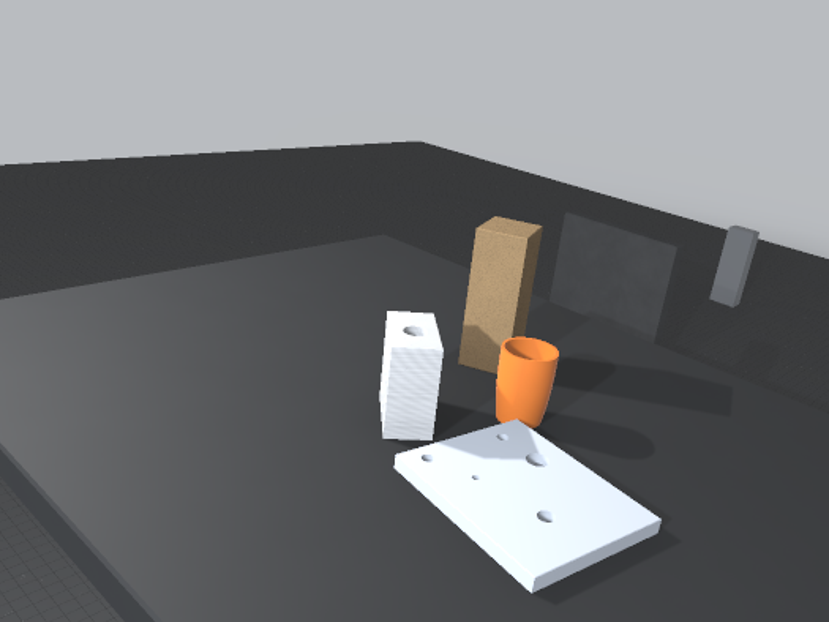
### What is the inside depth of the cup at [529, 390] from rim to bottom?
56mm

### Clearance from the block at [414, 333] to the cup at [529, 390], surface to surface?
52mm

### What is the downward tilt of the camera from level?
22 degrees

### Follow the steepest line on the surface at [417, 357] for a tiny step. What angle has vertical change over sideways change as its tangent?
90 degrees

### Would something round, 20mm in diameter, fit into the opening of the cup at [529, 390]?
yes

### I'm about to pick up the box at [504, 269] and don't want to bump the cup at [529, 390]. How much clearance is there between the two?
50mm

